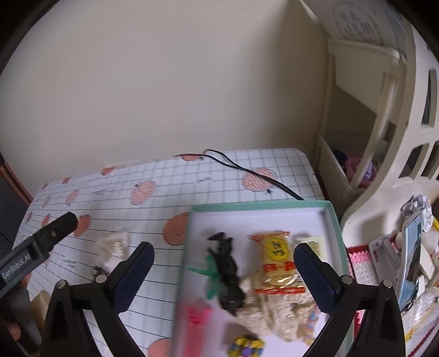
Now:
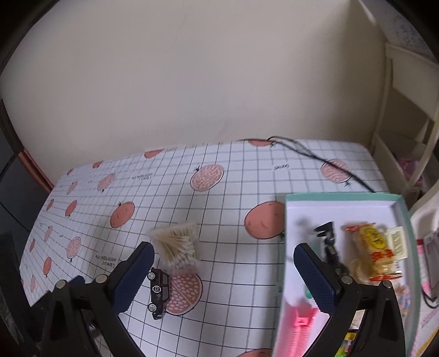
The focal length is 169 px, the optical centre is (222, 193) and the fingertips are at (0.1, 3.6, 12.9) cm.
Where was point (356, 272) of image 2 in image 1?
[252, 281]
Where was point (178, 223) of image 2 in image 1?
[116, 232]
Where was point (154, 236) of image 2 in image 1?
[99, 242]
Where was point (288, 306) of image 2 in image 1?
[185, 304]
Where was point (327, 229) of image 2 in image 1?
[220, 239]
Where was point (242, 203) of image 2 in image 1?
[165, 215]
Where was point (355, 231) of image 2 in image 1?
[259, 240]
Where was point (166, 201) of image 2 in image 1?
[111, 213]
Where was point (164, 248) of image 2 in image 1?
[104, 252]
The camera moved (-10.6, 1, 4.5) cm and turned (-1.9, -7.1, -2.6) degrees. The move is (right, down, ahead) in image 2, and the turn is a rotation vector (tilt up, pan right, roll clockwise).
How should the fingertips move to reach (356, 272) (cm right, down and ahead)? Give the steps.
Match in image 1: (252, 281)
Lens distortion: too large to triangulate
Depth ≈ 14.1 cm
Right of the camera ≈ 16.4 cm
Down from the camera ≈ 9.6 cm
From the fingertips = (right, down, depth) - fingertips = (16.4, 9.6, 14.1) - (0.1, 3.6, 12.9) = (16.3, 6.0, 1.2) cm
Would the fingertips close on that exact spot? no
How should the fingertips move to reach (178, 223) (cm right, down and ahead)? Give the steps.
Match in image 1: (116, 232)
Lens distortion: too large to triangulate
Depth ≈ 27.6 cm
Right of the camera ≈ -7.5 cm
Down from the camera ≈ 5.0 cm
From the fingertips = (right, down, depth) - fingertips = (-7.5, 5.0, 27.6) - (0.1, 3.6, 12.9) = (-7.6, 1.4, 14.7) cm
Would the fingertips close on that exact spot? no
